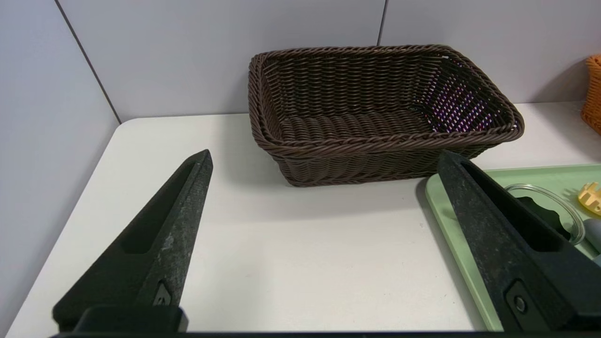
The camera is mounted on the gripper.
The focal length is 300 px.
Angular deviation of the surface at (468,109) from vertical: 11 deg
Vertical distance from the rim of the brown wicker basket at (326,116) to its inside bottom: 0.094m
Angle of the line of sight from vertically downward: 43 deg
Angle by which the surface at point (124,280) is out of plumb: 76 deg
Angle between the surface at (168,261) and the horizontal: 90 deg
